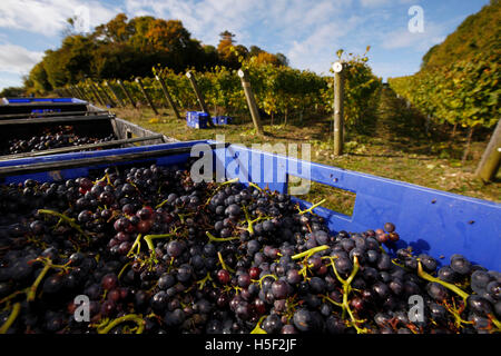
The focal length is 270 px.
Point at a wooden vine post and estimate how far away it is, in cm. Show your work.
Pixel: (339, 108)
Endpoints: (339, 61), (339, 155)
Span in the image = 155 - 61 = 94 px
Real span: about 160.0 cm
Depth = focal length * real span / span in the image = 270 * 160.0 / 94 = 459.6 cm
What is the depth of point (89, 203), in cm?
161.9
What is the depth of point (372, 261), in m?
1.348
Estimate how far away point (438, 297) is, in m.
1.265
